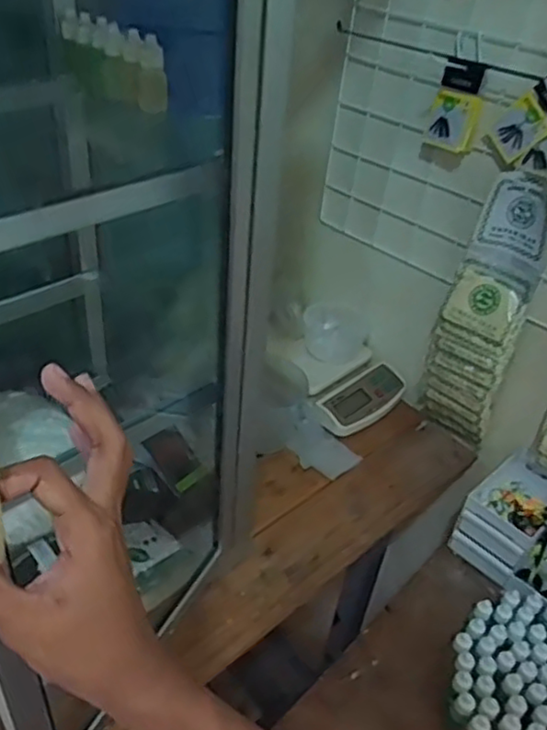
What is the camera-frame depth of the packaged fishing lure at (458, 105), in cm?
76.3
